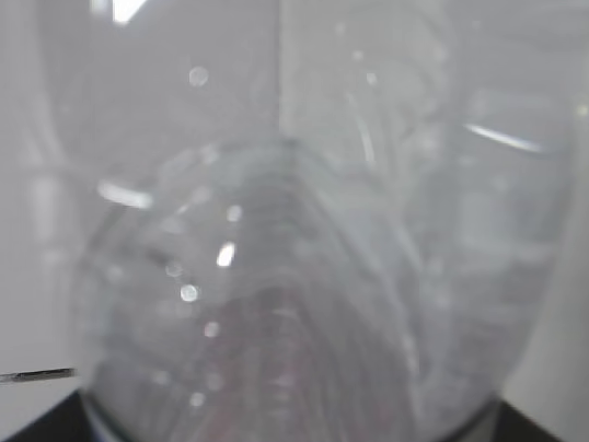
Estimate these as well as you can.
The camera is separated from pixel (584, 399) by 202mm.
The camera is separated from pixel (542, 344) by 225mm.
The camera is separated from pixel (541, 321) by 225mm.
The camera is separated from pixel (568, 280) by 208mm.
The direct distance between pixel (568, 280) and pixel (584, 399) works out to 42mm.
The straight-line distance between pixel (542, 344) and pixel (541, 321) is 9mm.
